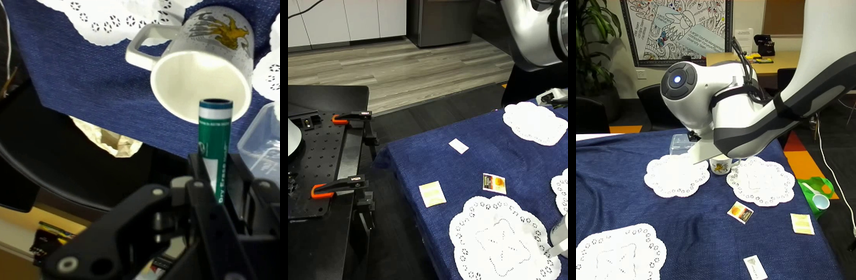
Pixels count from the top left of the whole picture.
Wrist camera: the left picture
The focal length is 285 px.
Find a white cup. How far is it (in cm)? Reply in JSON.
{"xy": [204, 68], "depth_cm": 32.4}
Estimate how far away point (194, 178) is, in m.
0.140
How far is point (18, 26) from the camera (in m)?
0.400
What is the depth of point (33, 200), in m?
1.427
